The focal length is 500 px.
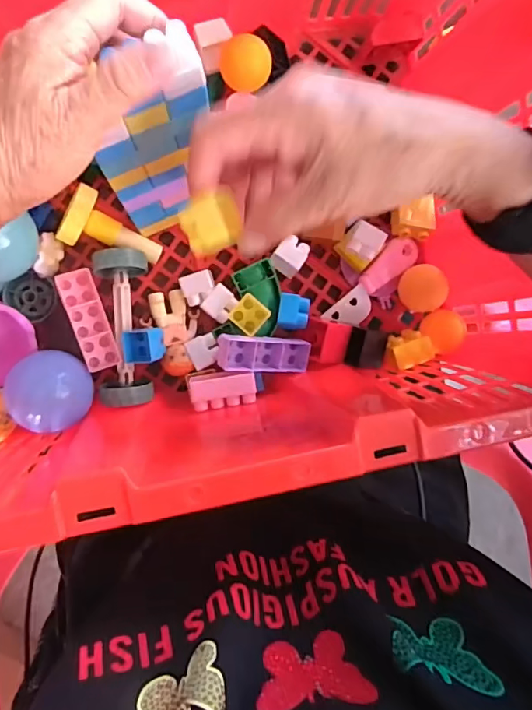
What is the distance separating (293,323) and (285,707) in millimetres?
241

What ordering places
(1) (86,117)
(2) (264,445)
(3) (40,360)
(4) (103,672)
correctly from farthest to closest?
1. (2) (264,445)
2. (3) (40,360)
3. (4) (103,672)
4. (1) (86,117)

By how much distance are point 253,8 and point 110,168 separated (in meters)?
0.181

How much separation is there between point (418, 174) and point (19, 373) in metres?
0.279

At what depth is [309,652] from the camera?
258mm

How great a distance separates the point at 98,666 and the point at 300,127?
270 mm

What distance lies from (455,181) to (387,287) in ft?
0.636

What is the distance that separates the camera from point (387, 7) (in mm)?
391

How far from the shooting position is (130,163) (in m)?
0.296

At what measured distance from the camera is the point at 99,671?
0.796ft

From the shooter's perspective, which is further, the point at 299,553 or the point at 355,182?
the point at 299,553

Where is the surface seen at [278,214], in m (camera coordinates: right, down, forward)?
(0.006, -0.066, 0.233)

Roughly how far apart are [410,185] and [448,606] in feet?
0.709

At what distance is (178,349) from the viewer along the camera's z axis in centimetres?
37.9

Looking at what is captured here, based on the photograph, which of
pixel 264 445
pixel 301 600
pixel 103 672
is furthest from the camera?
pixel 264 445

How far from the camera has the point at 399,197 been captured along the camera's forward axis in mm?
225

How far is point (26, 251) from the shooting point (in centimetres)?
34.1

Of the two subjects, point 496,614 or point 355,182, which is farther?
point 496,614

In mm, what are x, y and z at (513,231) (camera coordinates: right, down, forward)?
(114, -57, 230)

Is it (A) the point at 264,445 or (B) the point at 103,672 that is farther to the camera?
(A) the point at 264,445

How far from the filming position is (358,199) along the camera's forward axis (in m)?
0.224

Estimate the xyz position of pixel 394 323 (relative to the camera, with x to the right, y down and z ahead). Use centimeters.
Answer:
(10.9, -2.7, 42.3)

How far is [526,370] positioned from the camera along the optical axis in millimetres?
371
